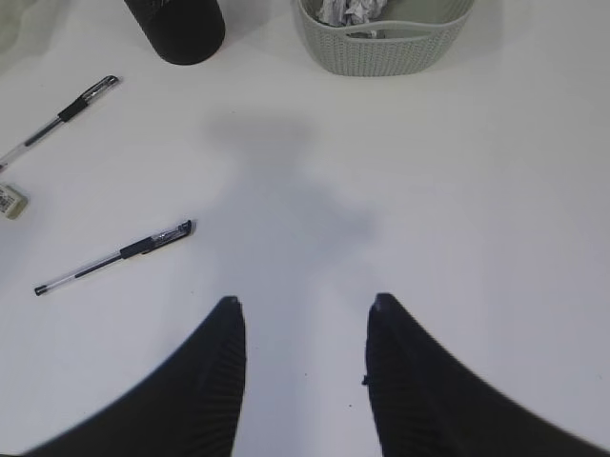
### The basket located at (417, 29): lateral and vertical shift needed to align the TCP in centimeters? Digits only. Positive means right and up.
[9.9, 5.0]

### if the hand moves 12 centimetres straight ahead, does it still fall short of the pen located at (155, 242)
(Y/N)
Y

### With respect to the gripper, is the pen located at (155, 242) located on the left or on the right?
left

### Along the approach axis only, how far from the fingertips to the basket located at (417, 29) in centimeters? Digits only.
30.2

